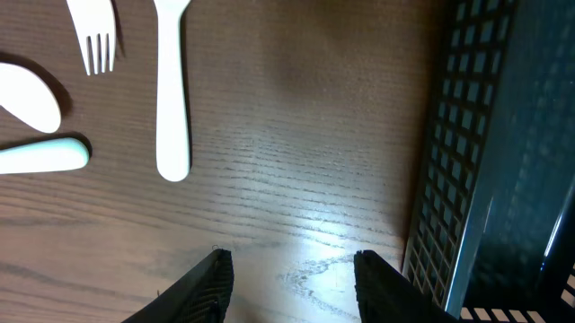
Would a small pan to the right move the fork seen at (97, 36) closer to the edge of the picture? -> yes
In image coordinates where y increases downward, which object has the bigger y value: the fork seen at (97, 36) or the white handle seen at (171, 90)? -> the white handle
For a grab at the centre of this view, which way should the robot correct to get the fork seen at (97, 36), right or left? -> left
